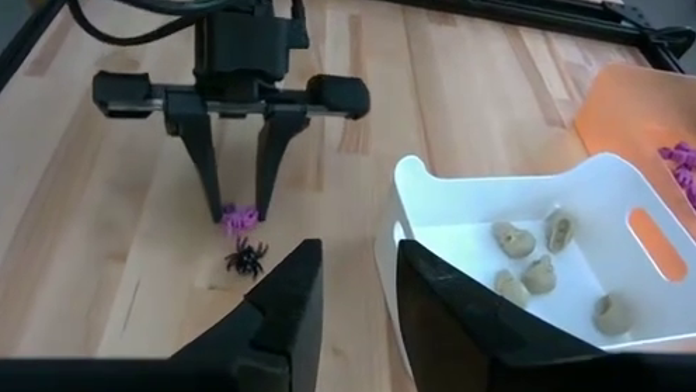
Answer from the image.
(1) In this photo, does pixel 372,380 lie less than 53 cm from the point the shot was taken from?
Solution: yes
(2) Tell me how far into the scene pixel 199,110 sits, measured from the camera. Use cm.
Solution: approx. 28.8 cm
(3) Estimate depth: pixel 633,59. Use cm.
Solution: approx. 63.1 cm
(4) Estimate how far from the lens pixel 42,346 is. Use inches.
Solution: approx. 10.0 in
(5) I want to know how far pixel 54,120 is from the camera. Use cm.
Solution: approx. 35.5 cm
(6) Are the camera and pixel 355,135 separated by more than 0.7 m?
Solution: no
